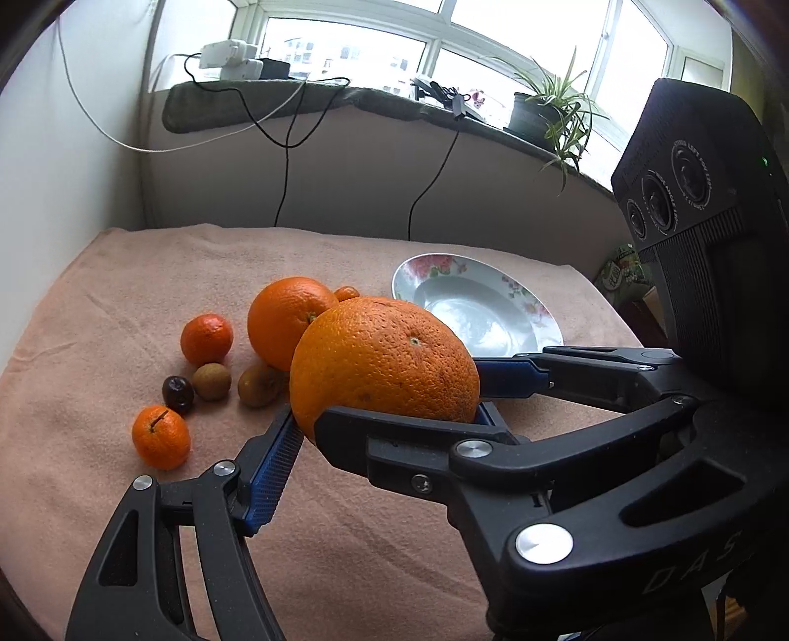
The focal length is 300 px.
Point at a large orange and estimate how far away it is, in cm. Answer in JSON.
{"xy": [379, 354], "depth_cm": 8.9}
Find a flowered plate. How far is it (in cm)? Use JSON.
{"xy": [491, 312], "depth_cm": 31.4}
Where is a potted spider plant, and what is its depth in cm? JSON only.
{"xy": [552, 116], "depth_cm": 41.6}
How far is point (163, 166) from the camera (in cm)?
34.1
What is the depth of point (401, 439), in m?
0.066
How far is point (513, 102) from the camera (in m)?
0.518
